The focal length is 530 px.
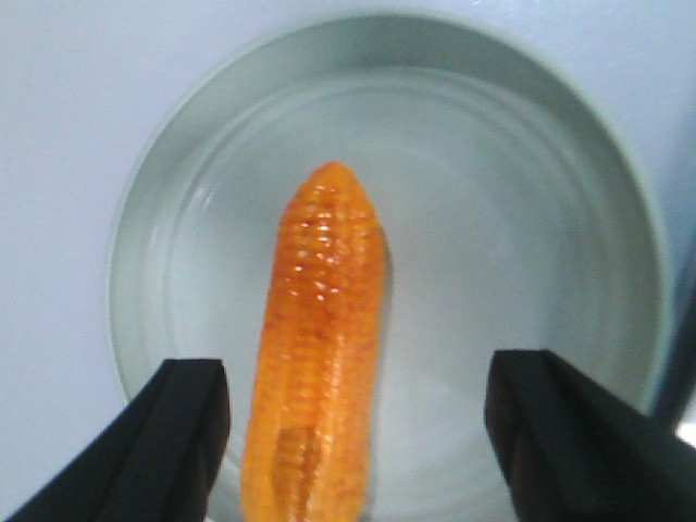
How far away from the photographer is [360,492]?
0.608 ft

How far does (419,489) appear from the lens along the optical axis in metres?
0.197

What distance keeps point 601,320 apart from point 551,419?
95mm

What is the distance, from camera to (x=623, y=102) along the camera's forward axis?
0.178 meters

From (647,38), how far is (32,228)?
0.873ft

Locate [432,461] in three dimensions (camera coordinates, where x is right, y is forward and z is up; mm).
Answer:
(32, 197, -78)

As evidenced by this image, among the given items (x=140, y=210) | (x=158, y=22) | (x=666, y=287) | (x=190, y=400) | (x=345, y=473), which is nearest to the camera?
(x=190, y=400)

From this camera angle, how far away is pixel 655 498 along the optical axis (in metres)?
0.070

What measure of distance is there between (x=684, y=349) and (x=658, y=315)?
1.2 centimetres

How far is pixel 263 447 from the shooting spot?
0.576 feet

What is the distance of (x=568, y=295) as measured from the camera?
18.1 cm

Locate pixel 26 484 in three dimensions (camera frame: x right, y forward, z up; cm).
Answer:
(-15.4, 26.1, -11.4)

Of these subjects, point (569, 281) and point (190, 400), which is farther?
point (569, 281)

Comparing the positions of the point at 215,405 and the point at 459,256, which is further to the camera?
the point at 459,256

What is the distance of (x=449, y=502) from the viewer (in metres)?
0.191

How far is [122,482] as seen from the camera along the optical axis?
7.5 cm

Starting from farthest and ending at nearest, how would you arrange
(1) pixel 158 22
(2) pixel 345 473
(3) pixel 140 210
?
(1) pixel 158 22 > (3) pixel 140 210 > (2) pixel 345 473

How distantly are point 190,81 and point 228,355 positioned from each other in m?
0.116

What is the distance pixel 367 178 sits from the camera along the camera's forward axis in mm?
202

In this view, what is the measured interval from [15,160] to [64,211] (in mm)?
38

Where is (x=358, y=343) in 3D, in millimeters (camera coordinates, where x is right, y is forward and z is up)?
(4, 175, -31)

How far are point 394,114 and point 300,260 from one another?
6.6cm

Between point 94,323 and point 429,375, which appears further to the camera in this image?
point 94,323
